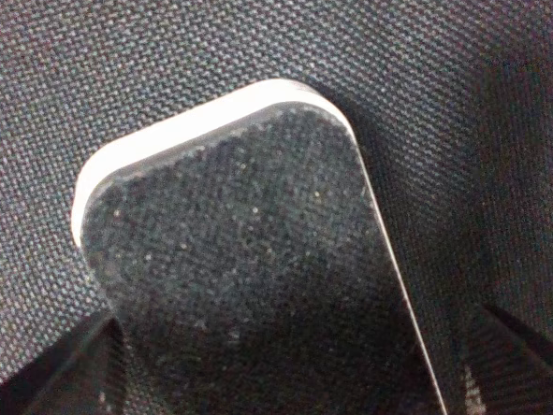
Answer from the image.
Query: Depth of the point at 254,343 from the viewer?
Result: 11.7 cm
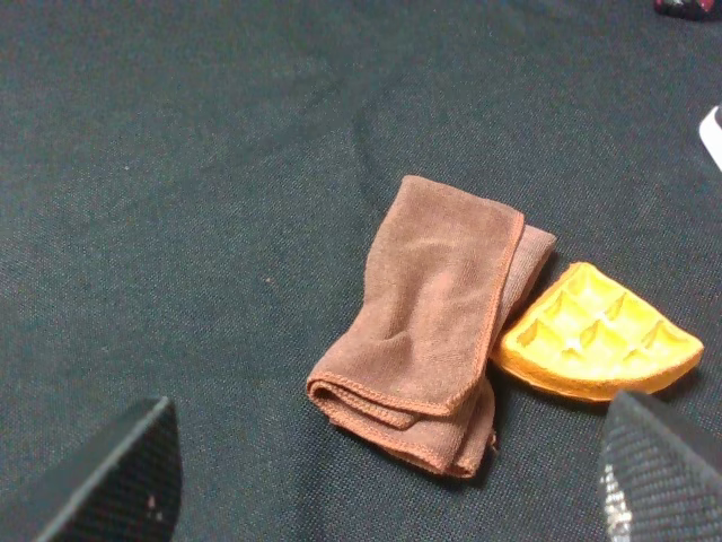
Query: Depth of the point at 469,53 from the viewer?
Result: 52.6 cm
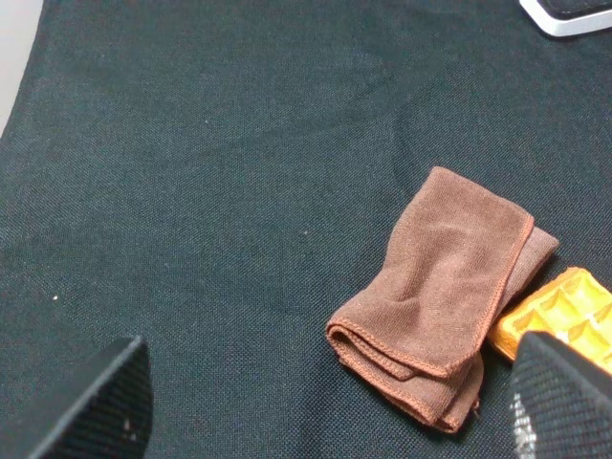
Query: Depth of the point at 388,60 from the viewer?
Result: 52.1 cm
